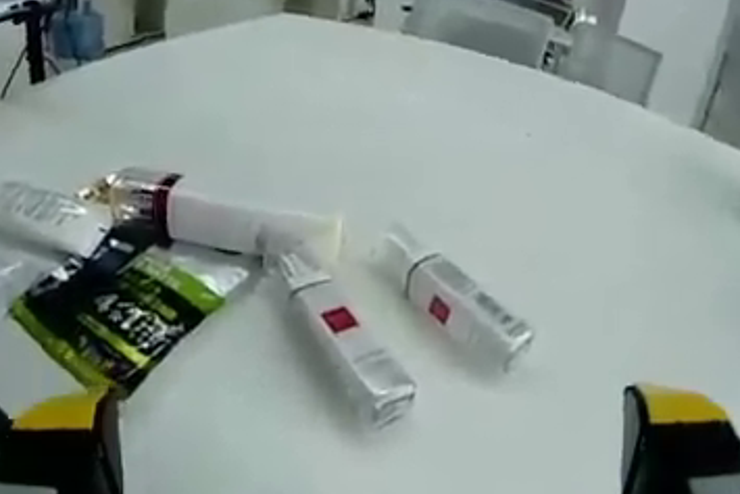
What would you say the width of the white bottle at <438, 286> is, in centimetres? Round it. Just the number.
3
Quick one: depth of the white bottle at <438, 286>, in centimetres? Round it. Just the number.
25
